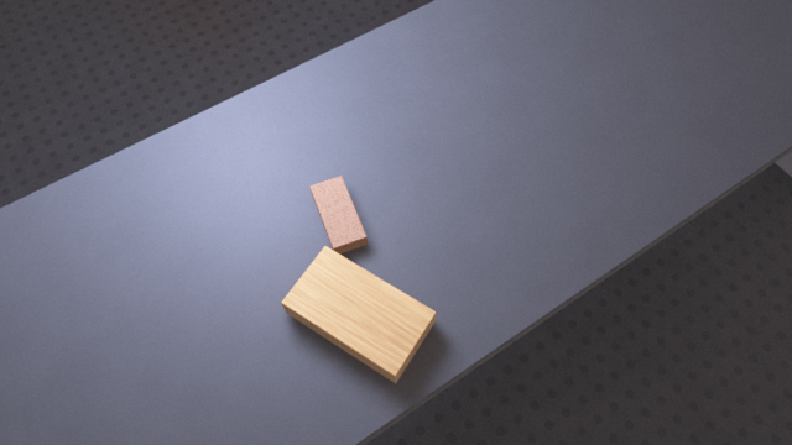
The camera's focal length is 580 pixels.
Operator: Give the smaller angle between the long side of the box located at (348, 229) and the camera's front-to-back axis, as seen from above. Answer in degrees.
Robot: 21
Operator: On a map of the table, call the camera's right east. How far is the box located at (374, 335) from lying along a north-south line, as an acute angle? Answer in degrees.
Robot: 57
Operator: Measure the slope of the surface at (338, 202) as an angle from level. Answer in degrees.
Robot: 0
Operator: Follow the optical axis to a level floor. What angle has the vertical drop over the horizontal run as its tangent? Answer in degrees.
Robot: 62
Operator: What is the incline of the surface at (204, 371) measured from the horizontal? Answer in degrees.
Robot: 0
